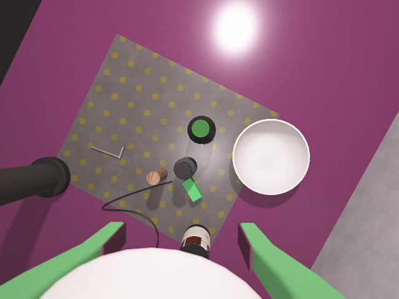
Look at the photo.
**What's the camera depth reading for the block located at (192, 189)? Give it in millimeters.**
486 mm.

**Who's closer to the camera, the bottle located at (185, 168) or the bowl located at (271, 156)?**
The bottle.

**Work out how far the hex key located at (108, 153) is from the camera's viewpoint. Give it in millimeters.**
513 mm.

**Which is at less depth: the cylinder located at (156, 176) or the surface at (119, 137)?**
The cylinder located at (156, 176).

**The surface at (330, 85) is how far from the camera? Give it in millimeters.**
490 mm.

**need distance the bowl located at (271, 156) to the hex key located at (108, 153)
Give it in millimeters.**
353 mm.

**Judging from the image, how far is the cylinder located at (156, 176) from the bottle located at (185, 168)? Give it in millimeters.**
57 mm.

